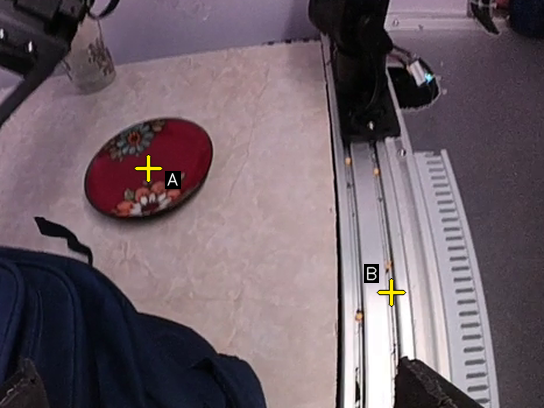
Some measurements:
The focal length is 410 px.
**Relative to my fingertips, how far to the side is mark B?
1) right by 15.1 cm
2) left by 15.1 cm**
1

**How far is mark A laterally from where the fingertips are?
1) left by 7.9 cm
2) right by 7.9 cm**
1

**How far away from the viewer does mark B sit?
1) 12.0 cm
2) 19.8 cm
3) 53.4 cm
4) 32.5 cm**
4

